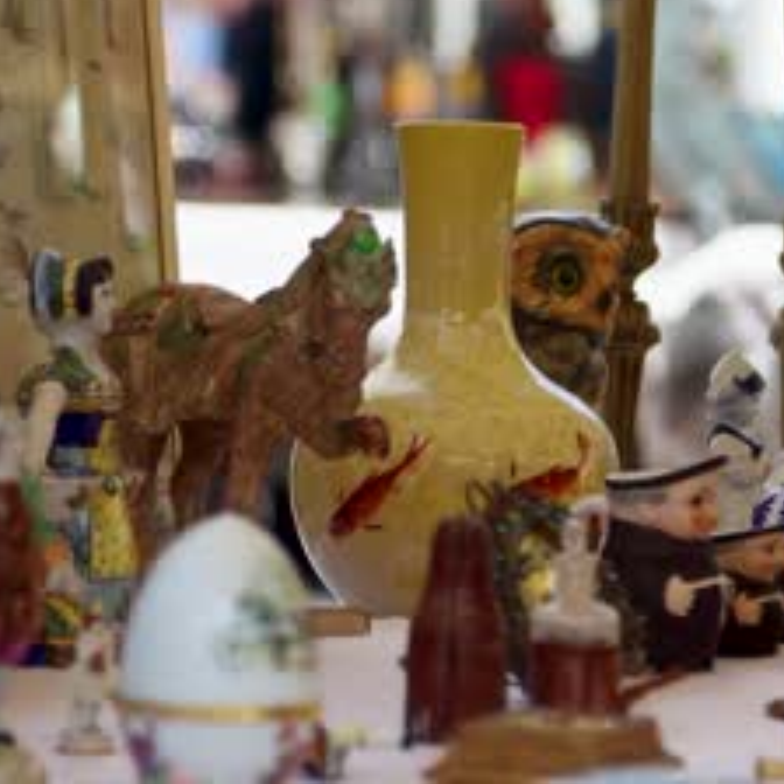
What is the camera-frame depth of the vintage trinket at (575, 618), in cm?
192.6
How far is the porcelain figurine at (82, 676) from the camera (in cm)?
195.6
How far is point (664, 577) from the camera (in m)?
2.188
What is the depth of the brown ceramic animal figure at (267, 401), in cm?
220.6
